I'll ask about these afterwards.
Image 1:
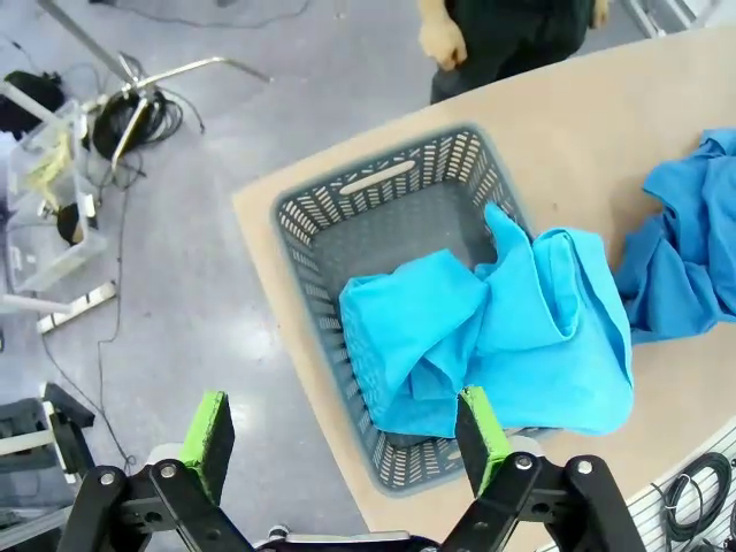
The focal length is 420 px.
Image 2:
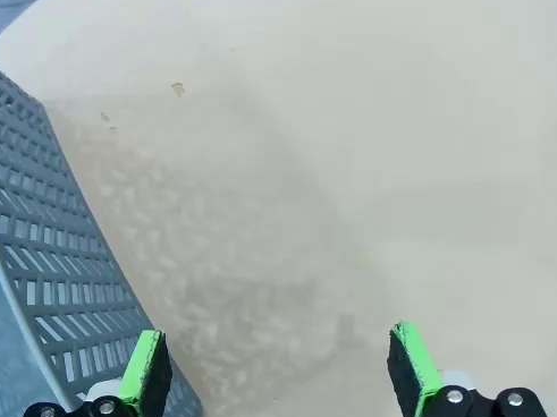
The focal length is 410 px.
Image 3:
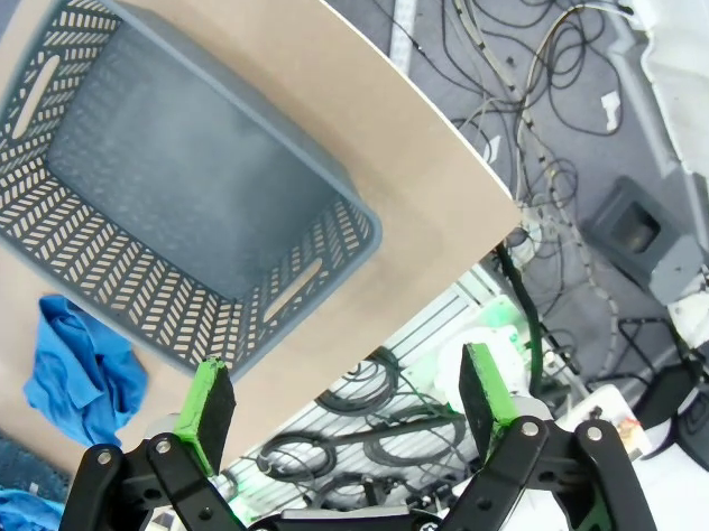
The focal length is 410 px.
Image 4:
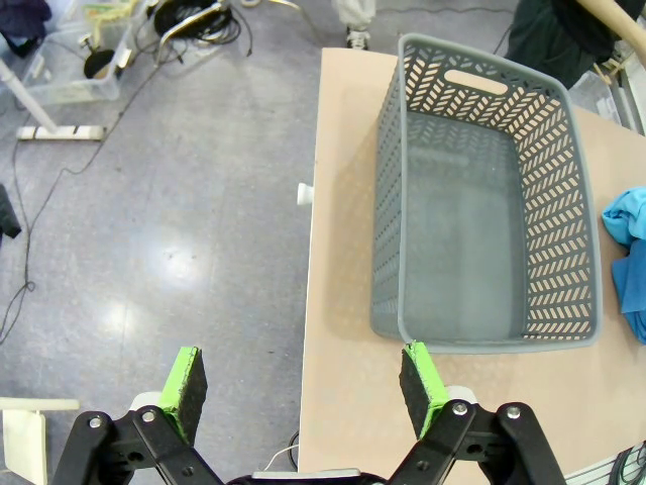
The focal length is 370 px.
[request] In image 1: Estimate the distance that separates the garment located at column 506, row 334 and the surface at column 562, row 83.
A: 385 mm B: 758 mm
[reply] A
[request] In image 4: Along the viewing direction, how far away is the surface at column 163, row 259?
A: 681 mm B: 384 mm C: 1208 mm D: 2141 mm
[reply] C
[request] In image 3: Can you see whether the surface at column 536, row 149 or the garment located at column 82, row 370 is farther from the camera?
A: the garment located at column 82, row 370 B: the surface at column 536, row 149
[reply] B
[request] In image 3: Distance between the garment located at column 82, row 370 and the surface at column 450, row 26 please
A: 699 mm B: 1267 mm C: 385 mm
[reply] B
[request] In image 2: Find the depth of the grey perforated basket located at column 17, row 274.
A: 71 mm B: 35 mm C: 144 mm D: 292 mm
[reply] C
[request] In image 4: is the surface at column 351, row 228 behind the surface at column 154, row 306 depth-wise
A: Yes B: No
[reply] B
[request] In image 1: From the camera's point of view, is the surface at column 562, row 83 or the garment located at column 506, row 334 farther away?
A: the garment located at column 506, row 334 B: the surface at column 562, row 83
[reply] B
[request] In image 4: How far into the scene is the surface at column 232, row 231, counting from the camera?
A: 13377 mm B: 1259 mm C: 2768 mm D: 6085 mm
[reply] B
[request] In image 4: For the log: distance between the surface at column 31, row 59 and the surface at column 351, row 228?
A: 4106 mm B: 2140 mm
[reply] B
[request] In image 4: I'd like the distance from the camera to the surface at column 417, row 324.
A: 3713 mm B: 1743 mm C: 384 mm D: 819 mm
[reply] C
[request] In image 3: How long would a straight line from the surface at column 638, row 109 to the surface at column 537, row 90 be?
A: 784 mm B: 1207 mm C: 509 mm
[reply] C
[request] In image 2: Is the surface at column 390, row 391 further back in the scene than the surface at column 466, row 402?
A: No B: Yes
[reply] B
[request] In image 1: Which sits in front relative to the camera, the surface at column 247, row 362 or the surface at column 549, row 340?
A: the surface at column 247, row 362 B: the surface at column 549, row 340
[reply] B
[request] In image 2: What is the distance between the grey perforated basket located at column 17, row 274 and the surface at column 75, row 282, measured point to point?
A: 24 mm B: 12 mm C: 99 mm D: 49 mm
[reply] D
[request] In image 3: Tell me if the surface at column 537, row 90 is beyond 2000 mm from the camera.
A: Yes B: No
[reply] B
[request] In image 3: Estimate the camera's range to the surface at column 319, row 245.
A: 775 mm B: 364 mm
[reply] B
